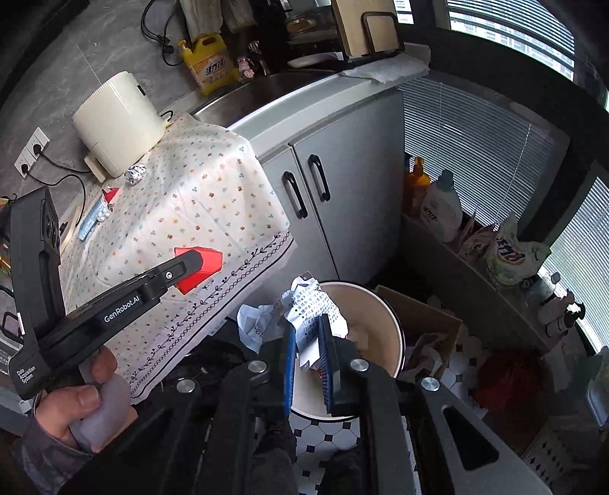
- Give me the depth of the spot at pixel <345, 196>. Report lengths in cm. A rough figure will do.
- 55 cm
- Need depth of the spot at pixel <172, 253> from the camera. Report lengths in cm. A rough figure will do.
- 33 cm
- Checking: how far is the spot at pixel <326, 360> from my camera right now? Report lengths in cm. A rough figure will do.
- 8 cm
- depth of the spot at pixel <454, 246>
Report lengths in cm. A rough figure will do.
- 69 cm
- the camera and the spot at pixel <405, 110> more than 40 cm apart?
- yes
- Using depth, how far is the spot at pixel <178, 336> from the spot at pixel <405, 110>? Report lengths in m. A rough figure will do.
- 0.91 m
